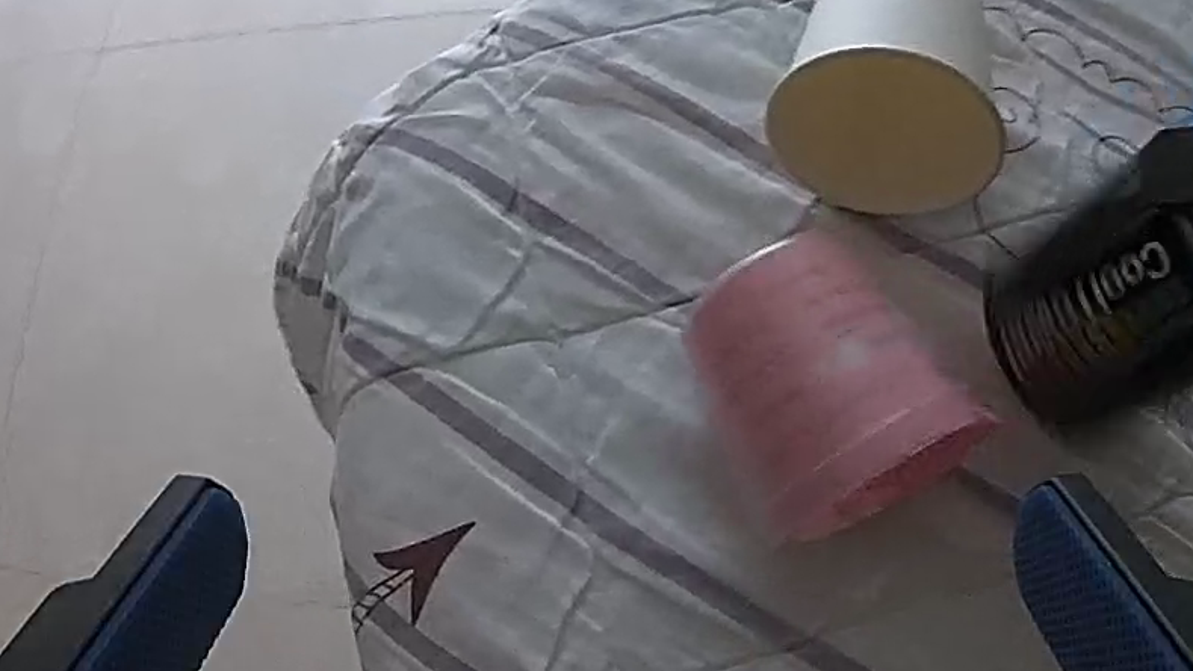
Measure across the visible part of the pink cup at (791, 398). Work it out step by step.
True span ~ 5.9 cm
Edges: (724, 438), (914, 328)
Span in the image = sqrt((914 - 724)**2 + (438 - 328)**2) = 220 px
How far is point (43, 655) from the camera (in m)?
0.069
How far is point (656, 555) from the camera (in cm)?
24.9
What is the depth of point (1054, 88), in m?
0.323
